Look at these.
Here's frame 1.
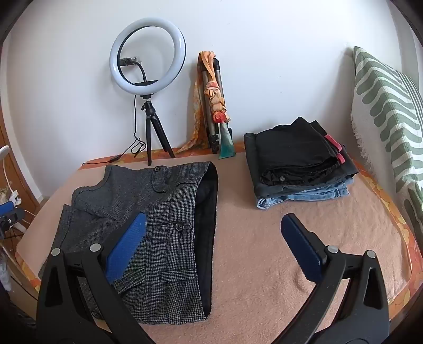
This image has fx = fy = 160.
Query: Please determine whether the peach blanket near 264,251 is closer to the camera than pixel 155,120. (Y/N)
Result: Y
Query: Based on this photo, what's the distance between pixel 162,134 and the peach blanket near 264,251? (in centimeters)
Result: 44.0 cm
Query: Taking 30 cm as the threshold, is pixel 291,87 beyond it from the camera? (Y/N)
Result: Y
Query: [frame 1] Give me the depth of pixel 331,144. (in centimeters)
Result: 27.9 cm
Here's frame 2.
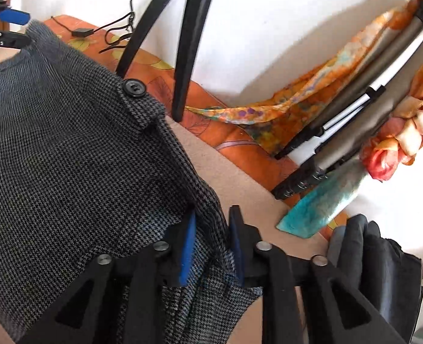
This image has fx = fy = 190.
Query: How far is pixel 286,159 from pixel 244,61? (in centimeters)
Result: 13.7 cm
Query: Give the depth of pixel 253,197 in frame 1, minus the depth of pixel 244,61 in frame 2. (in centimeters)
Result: 15.7 cm
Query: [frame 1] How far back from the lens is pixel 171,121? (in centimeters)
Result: 56.8 cm
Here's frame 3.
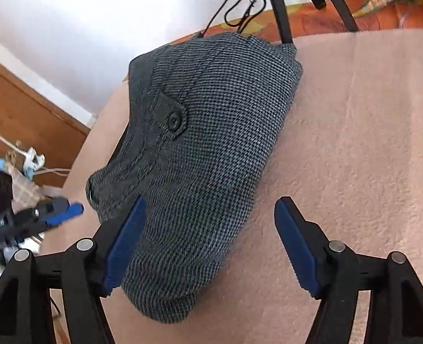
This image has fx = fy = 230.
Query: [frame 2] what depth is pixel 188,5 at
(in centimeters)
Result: 9.9 cm
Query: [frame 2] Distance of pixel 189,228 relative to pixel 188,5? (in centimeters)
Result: 15.5 cm
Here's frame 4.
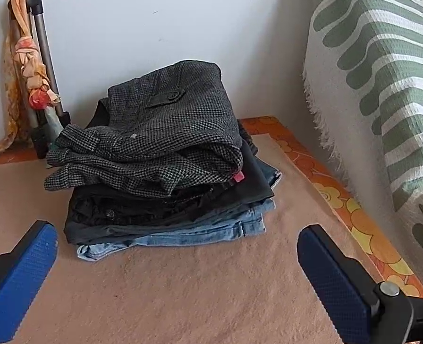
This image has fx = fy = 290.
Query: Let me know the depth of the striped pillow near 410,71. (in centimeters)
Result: 38.6 cm
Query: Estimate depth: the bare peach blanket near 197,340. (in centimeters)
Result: 26.0 cm
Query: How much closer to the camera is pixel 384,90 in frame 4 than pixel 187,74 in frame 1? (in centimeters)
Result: 7.1 cm
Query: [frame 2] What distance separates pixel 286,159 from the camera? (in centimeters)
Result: 23.8 cm
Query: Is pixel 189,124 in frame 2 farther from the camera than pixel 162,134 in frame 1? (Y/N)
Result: N
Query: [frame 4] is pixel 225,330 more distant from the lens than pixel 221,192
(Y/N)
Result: N
